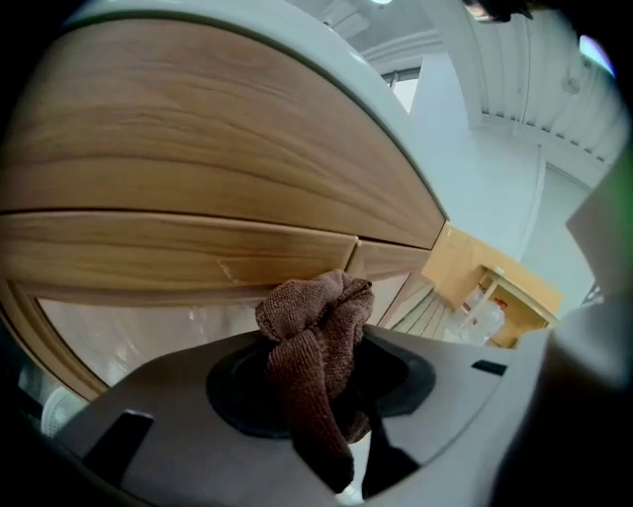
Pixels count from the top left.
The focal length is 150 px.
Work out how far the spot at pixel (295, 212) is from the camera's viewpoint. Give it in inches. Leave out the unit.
2.7
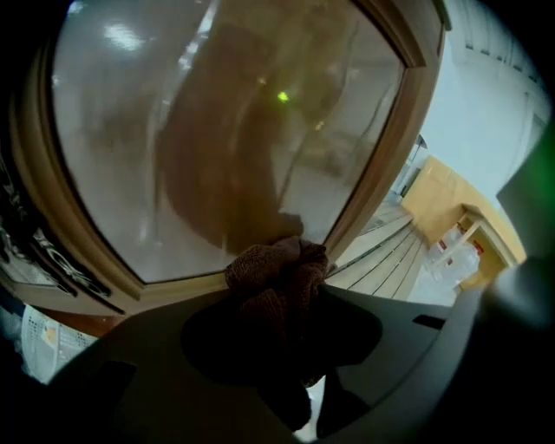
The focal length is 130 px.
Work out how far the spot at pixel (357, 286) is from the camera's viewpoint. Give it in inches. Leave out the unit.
18.4
